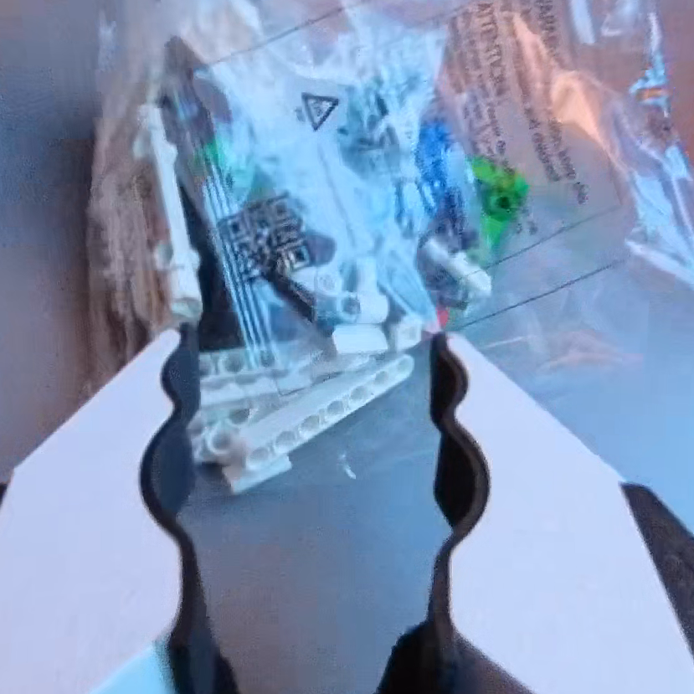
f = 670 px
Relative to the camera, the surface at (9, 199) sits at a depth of 22.3 centimetres.
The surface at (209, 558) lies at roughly 16.8 centimetres from the camera.
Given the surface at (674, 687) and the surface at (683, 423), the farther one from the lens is the surface at (683, 423).
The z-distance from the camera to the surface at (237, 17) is 14.8 centimetres.
